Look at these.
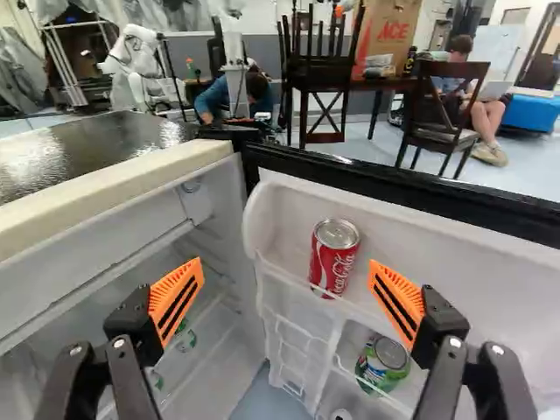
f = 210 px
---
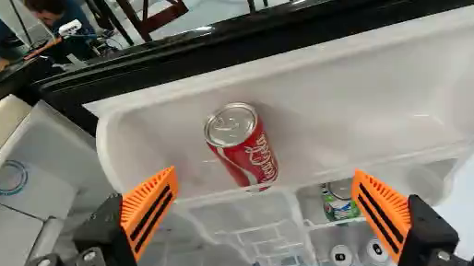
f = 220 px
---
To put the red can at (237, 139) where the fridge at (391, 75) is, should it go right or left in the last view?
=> right
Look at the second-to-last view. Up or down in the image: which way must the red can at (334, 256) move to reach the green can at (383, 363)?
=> down
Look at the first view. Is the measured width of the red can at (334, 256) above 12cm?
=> nope
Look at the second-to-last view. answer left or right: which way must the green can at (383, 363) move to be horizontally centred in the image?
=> left
